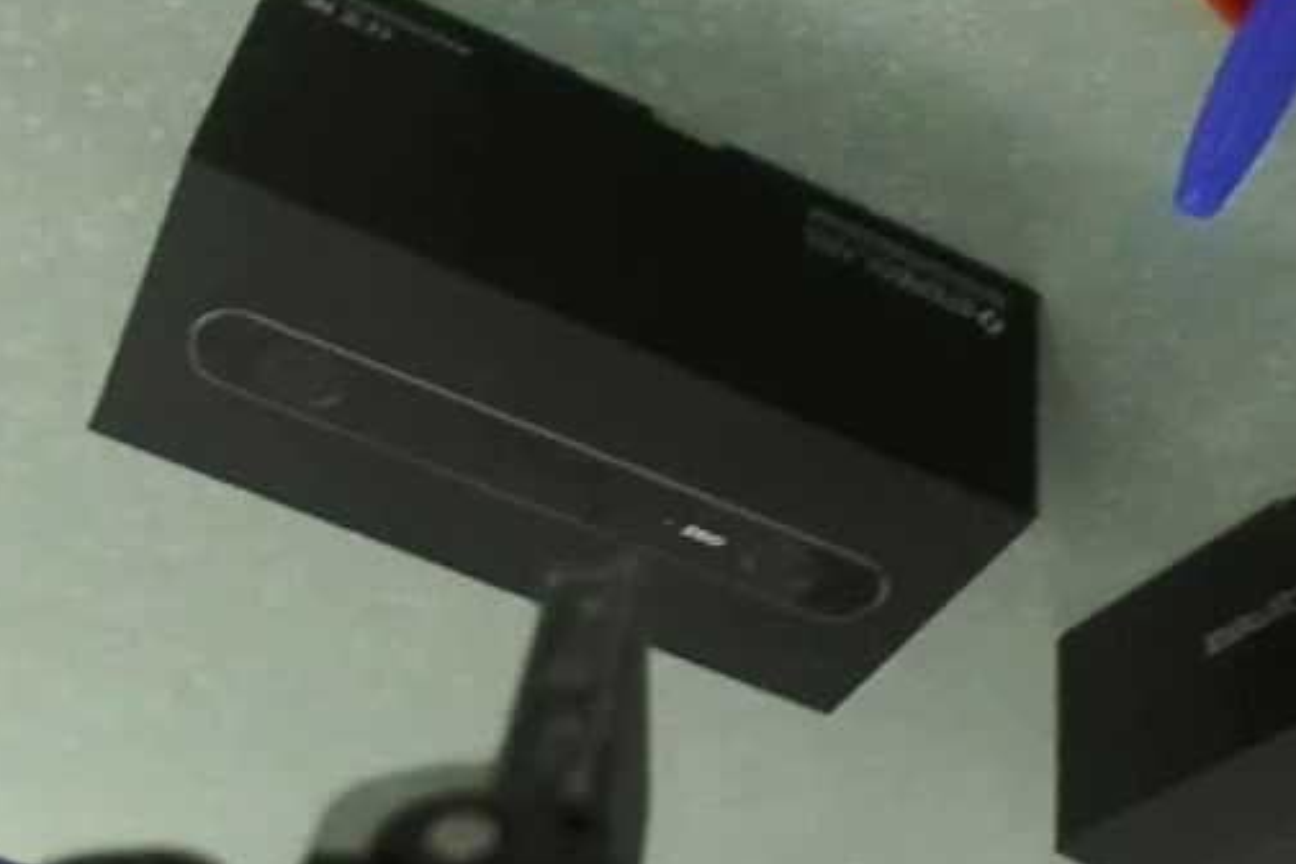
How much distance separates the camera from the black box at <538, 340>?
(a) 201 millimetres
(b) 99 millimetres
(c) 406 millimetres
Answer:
c
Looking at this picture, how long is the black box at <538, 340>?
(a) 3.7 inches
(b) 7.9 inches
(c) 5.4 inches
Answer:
b
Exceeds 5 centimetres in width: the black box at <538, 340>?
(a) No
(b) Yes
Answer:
b
